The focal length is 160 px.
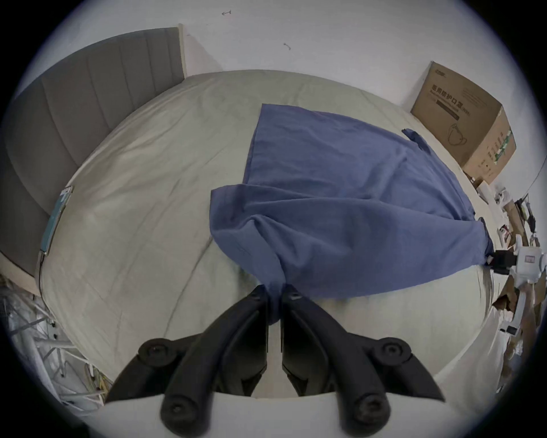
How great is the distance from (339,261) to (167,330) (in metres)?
0.166

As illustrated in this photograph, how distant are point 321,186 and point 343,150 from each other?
10.5cm

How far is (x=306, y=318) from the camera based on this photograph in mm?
67

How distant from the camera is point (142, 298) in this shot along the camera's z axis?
0.107 m

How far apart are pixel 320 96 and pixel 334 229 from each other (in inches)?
18.65

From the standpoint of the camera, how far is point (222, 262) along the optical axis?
0.135m

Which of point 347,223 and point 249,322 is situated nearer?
point 249,322

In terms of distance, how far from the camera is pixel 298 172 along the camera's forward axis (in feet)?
0.645

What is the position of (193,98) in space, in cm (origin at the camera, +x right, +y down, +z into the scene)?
(-23.6, -35.8, 35.2)

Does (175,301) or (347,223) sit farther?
(347,223)

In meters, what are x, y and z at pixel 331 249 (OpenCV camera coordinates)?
(0.053, 0.027, 0.143)

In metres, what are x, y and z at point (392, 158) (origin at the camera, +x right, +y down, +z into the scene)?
(0.225, -0.116, 0.241)

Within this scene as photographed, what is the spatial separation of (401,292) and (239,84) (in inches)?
26.67

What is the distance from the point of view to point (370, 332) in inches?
4.28

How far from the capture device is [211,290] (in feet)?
0.398

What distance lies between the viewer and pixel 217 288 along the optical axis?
0.403ft

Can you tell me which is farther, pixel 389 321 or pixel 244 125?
pixel 244 125

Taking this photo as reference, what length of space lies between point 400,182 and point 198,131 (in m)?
0.362

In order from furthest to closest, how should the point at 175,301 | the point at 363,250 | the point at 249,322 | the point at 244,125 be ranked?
the point at 244,125 > the point at 363,250 > the point at 175,301 > the point at 249,322

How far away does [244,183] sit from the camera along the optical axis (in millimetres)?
182

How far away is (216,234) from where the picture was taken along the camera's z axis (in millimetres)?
143

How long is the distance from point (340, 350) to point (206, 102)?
1.610ft

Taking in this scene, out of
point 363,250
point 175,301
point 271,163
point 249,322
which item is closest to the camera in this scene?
point 249,322
